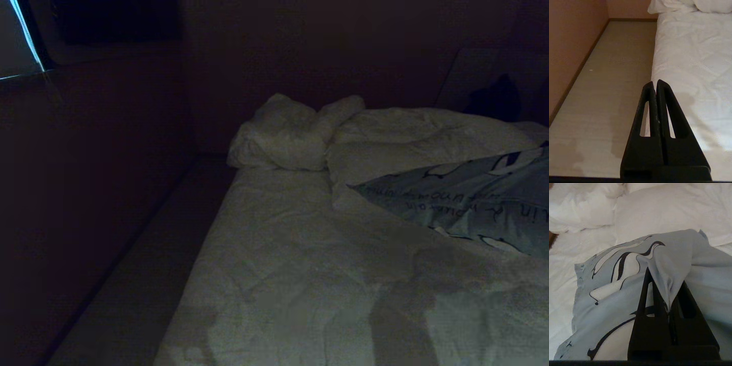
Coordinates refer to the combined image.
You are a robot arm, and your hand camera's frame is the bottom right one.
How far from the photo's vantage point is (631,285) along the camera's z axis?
0.15m

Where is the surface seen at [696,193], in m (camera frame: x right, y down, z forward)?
(0.242, -0.348, 0.694)

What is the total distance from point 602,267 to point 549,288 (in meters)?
0.73

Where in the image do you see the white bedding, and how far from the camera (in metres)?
(551, 289), 0.803 metres

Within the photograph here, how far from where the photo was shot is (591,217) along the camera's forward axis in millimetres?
884

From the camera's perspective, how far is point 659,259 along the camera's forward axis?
13.4cm

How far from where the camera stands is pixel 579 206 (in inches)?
33.77

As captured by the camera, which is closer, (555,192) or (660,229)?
(660,229)

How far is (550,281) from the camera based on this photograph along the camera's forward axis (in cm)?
84.4

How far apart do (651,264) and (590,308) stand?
0.271 feet

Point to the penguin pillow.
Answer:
(729, 297)

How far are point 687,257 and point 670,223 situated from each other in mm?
575

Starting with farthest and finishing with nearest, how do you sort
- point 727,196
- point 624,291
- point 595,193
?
point 595,193 → point 727,196 → point 624,291

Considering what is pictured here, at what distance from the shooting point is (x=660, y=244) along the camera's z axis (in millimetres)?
162

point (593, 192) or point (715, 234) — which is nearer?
point (715, 234)

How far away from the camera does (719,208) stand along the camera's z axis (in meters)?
0.65

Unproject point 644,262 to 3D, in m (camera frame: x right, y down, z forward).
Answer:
(0.004, -0.012, 0.154)

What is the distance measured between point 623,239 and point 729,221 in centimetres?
45.3

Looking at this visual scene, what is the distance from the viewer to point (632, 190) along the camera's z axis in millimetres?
977
